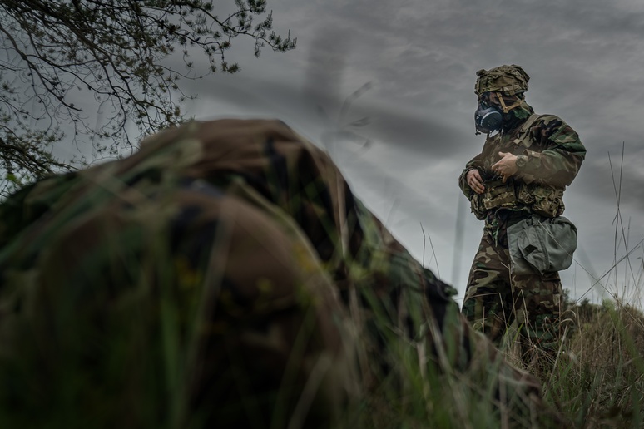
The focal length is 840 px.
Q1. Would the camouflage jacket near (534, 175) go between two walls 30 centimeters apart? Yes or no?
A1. No.

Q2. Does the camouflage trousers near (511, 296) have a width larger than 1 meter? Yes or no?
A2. No.

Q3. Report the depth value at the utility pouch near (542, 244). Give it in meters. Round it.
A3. Looks like 4.35 meters.

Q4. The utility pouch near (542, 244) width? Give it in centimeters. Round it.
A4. 37 centimeters

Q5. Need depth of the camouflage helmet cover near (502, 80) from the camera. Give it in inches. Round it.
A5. I'd estimate 188 inches.

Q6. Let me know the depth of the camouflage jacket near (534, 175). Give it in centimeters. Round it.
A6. Somewhere near 441 centimeters.

